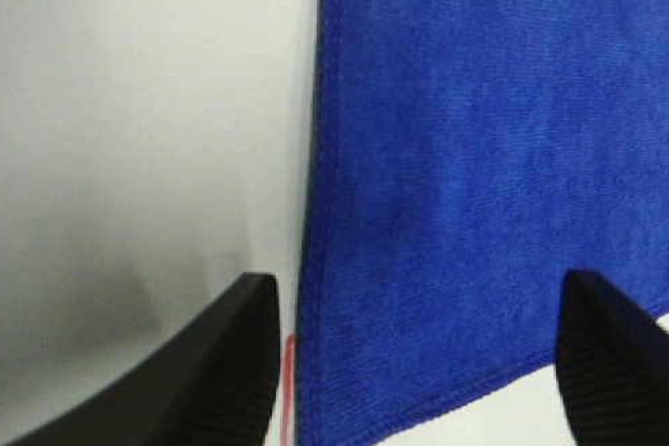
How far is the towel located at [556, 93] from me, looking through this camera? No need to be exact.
20 centimeters.
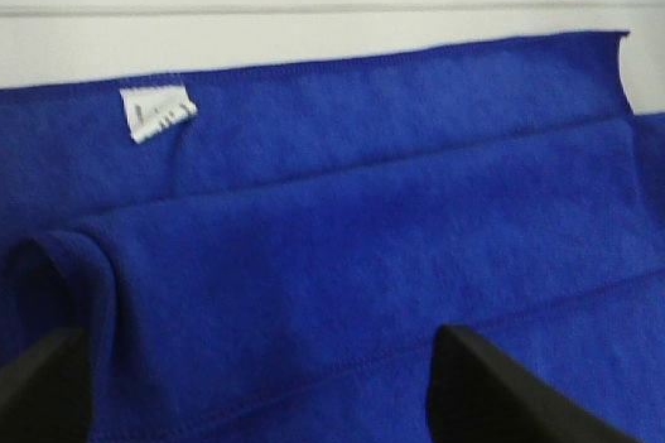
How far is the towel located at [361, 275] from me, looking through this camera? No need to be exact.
24 centimeters.
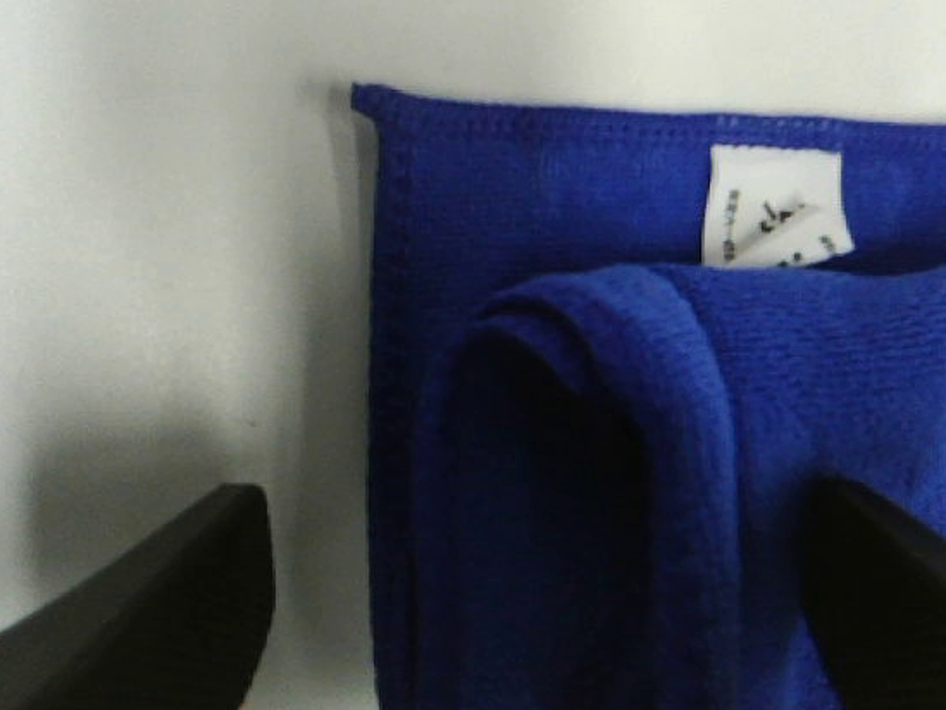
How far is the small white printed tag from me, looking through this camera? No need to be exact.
15 centimeters.
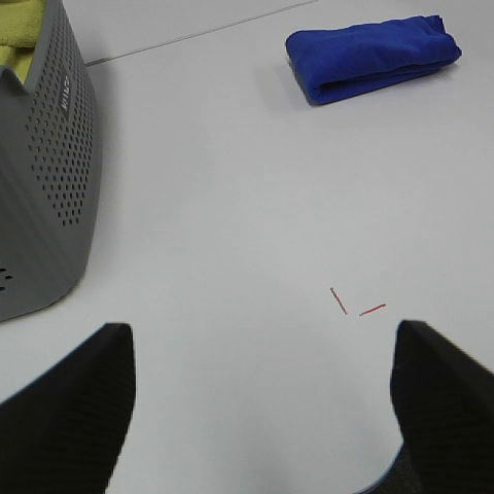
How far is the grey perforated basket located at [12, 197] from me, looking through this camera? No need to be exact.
34 centimeters.
